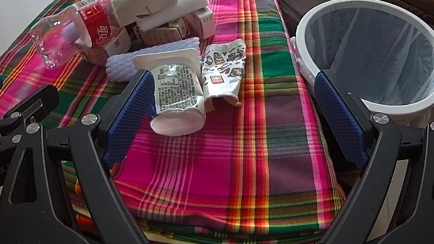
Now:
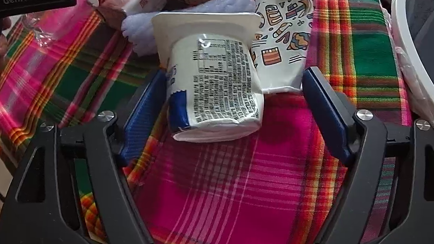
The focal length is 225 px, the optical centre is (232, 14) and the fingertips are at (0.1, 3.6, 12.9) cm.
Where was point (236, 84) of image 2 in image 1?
[185, 90]
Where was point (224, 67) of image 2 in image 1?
[176, 81]
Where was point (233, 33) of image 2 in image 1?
[182, 62]
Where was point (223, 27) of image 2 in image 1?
[176, 59]
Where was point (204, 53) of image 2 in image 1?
[164, 75]
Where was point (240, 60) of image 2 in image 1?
[186, 77]
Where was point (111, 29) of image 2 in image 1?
[91, 65]
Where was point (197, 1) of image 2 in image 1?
[153, 42]
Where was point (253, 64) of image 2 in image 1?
[199, 80]
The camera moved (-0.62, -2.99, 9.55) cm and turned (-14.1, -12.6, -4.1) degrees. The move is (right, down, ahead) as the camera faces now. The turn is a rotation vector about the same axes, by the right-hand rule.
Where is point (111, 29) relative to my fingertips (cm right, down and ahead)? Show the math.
Match in image 1: (91, 65)
Lens distortion: too large to triangulate
Depth by eye: about 23.0 cm
Right of the camera: about -13.8 cm
Down from the camera: about 1.7 cm
From the fingertips = (right, down, depth) - fingertips = (-13.8, 1.7, 23.0) - (0.1, 3.6, 12.9) = (-13.9, -1.9, 10.1) cm
If I closed now, would that point be between the fingertips? no
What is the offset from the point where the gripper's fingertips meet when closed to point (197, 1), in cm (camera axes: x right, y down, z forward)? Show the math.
Match in image 1: (153, 42)
Lens distortion: too large to triangulate
Depth by eye: about 22.2 cm
Right of the camera = (x - centre x) * depth / focal length = (197 - 232) * 22.2 / 225 = -3.5 cm
Down from the camera = (y - centre y) * depth / focal length = (1 - 14) * 22.2 / 225 = -1.3 cm
From the fingertips = (right, down, depth) - fingertips = (-3.5, -1.3, 22.2) - (0.1, 3.6, 12.9) = (-3.6, -4.9, 9.3) cm
If I closed now, would that point be between the fingertips? no
